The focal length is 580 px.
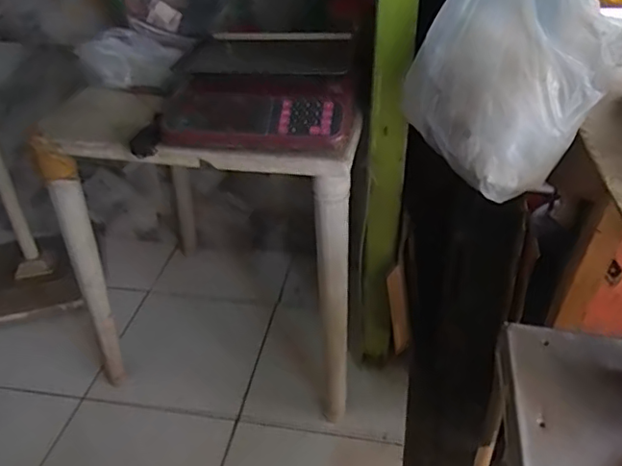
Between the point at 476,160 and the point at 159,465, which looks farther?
the point at 159,465

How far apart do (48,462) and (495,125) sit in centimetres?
115.4

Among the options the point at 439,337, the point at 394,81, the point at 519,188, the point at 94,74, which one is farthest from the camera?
the point at 439,337

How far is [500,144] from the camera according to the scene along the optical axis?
80.6 cm

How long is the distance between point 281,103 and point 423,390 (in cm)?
78.9

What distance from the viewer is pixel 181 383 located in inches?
56.86

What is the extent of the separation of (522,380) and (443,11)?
549mm

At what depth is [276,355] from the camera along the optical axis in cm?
151.8

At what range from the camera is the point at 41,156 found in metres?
1.056

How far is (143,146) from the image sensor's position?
0.996m

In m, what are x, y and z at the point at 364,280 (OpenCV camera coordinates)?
(0.124, 0.106, 1.310)

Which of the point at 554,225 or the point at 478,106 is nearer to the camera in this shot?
the point at 478,106

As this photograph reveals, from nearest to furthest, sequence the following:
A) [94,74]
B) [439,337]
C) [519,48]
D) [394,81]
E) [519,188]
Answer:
1. [519,48]
2. [519,188]
3. [394,81]
4. [94,74]
5. [439,337]

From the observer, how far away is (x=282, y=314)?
5.385 ft

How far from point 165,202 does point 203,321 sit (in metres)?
0.430

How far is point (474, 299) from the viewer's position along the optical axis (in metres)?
1.287

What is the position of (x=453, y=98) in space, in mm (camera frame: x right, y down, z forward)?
(216, -204, 864)

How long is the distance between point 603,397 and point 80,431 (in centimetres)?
114.0

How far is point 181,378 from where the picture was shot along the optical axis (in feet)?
4.778

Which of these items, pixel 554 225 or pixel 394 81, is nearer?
pixel 394 81

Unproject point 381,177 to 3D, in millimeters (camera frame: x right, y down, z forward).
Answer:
(145, -115, 1177)

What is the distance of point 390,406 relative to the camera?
1.383 metres

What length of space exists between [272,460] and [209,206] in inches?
31.24
